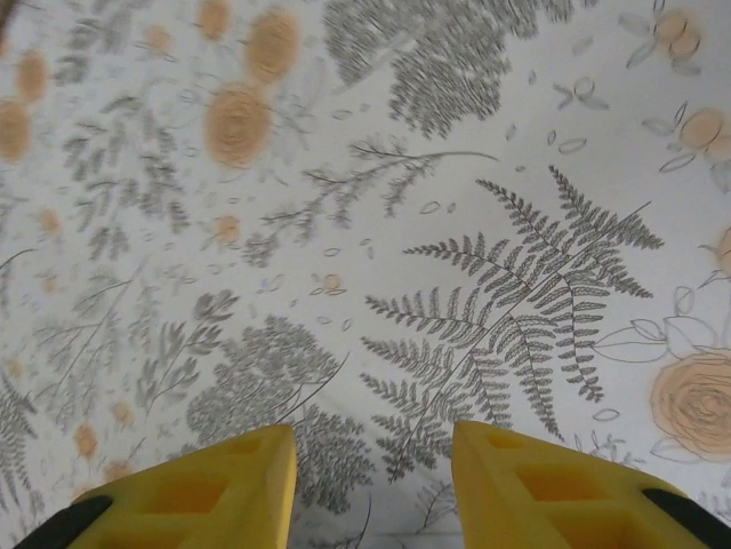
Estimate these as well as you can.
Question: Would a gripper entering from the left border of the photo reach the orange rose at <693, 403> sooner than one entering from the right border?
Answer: no

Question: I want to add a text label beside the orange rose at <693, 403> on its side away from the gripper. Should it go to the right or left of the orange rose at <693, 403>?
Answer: right

